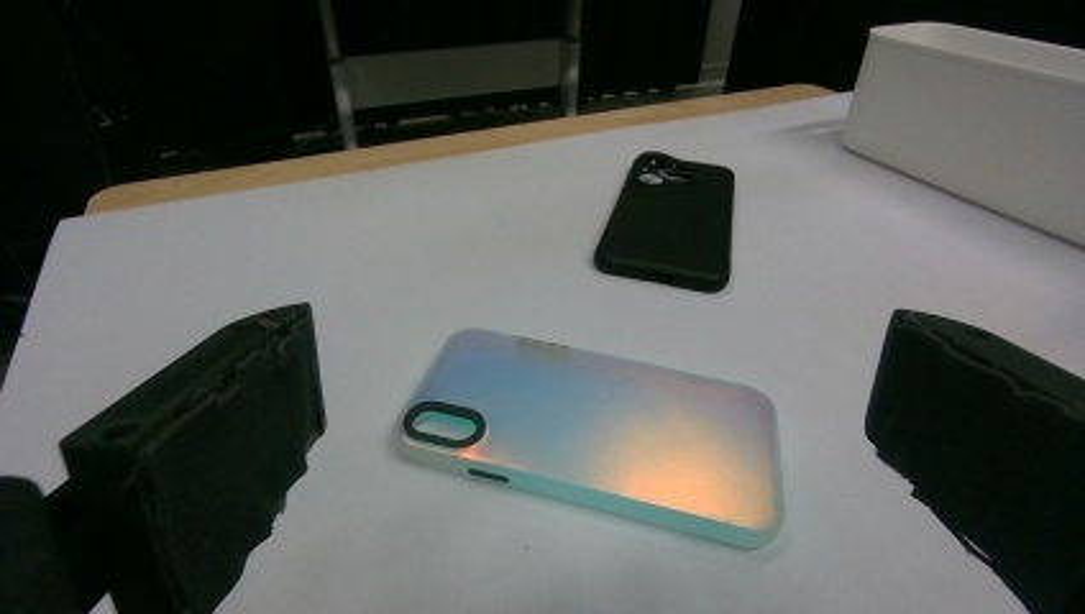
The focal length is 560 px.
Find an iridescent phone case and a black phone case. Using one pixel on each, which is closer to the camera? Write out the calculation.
Iridescent phone case: pixel (594, 431), depth ≈ 21.9 cm
Black phone case: pixel (666, 223), depth ≈ 35.2 cm
Compare the depths: 21.9 < 35.2
Closer to the camera: iridescent phone case
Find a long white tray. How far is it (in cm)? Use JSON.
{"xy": [973, 121], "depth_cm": 39.1}
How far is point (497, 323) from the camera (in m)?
0.282
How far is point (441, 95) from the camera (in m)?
1.774
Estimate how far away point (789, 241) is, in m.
0.358
